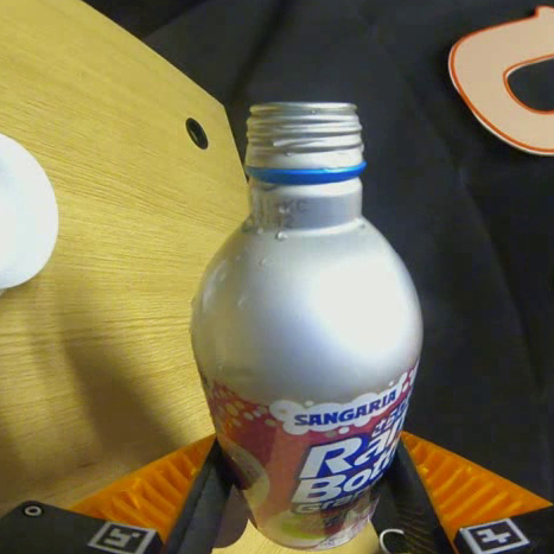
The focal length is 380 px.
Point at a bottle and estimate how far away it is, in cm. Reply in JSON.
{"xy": [304, 307], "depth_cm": 7.5}
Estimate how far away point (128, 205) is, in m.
0.334
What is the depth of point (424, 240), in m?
0.465
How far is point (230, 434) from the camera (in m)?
0.093
